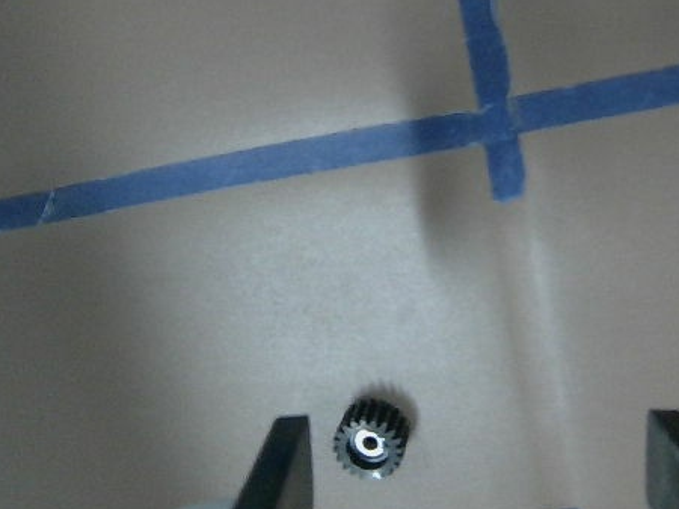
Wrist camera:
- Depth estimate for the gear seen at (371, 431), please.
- around 21.1 cm
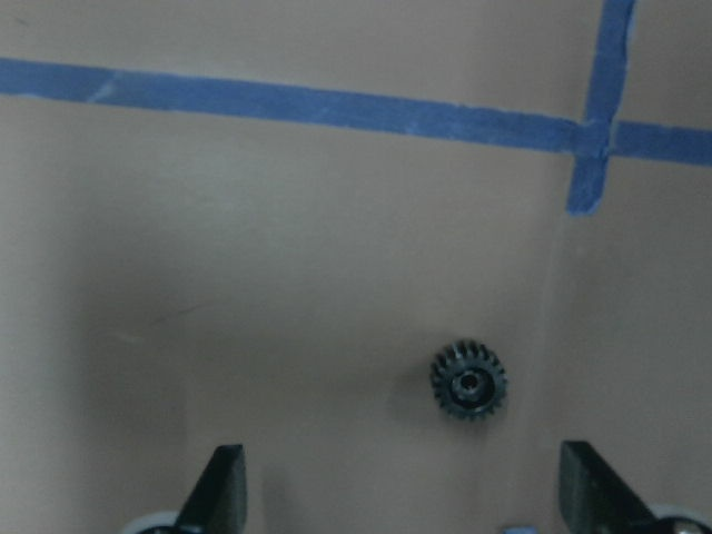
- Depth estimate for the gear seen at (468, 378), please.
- around 15.1 cm
